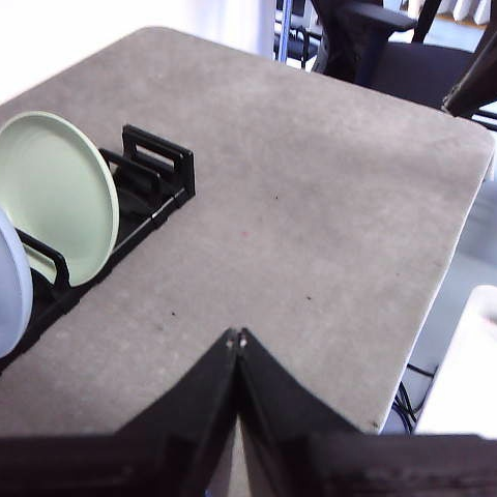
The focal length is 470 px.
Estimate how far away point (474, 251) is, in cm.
163.5
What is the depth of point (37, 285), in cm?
55.3
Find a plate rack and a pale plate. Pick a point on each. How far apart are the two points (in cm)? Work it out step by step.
Plate rack: at (153, 171), depth: about 61.3 cm
Pale plate: at (48, 176), depth: about 55.3 cm
Gap across the image: about 11.4 cm
Depth gap = 61.3 - 55.3 = 6.0 cm
Distance = sqrt(gap across the image^2 + depth gap^2) = sqrt(11.4^2 + 6.0^2) = 12.9 cm
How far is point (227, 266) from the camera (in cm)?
60.6
